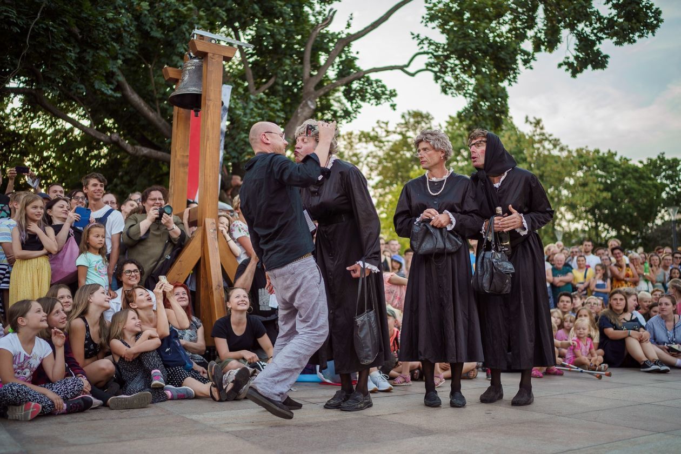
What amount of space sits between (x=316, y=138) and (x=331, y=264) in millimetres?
942

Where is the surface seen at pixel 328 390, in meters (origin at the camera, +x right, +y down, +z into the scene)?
(-0.11, 1.51, 5.96)

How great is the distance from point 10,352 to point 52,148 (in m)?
12.4

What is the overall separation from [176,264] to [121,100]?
10.3 metres

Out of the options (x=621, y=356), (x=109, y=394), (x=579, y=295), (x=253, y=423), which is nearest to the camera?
(x=253, y=423)

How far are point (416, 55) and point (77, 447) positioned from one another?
16.6 meters

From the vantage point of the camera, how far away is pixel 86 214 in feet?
23.5

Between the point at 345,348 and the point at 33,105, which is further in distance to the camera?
the point at 33,105

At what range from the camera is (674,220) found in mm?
26344

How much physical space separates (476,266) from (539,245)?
728 mm

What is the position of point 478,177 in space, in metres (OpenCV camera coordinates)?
(1.13, -0.40, 5.27)

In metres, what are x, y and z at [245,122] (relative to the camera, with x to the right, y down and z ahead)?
(-2.05, -2.23, 13.84)

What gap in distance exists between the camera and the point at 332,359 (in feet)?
15.8

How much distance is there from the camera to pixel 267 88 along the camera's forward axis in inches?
697

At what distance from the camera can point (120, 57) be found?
12914 millimetres

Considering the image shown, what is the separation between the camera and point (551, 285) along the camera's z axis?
11.1 metres

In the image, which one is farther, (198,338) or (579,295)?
(579,295)

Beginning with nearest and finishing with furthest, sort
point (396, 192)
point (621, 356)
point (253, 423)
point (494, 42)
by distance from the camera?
point (253, 423) → point (621, 356) → point (494, 42) → point (396, 192)

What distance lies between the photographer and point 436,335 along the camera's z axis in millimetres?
4914

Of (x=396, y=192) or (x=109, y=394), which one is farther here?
(x=396, y=192)

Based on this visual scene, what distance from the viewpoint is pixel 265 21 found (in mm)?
15477

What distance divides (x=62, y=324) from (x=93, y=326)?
501 mm

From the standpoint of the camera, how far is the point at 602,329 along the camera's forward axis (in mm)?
8859
